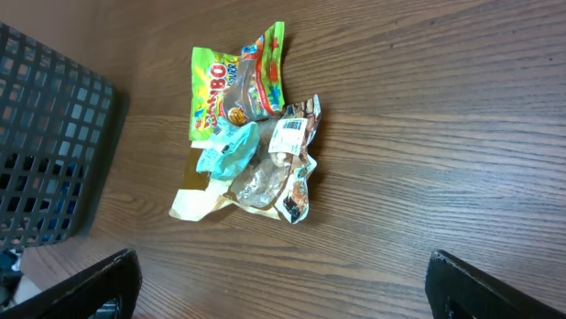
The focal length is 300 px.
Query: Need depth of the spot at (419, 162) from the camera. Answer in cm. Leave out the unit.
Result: 29.6
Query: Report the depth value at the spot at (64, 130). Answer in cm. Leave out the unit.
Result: 54.5
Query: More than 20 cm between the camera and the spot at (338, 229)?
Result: yes
